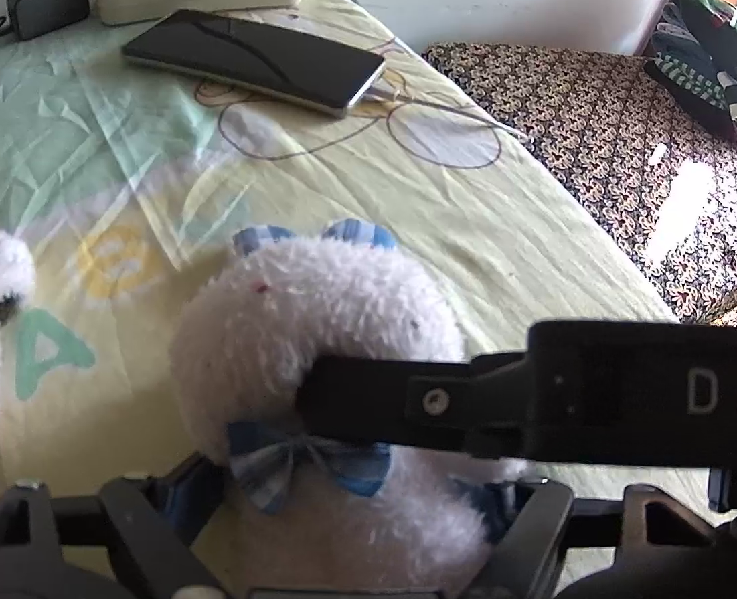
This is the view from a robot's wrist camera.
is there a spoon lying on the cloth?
No, no spoon there.
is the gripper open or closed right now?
The gripper is open, with its jaws spread apart.
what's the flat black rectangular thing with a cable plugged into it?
A phone
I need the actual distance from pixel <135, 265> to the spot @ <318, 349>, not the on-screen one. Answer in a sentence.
Measured point to point, pixel <135, 265> and the spot @ <318, 349> are 12.6 centimetres apart.
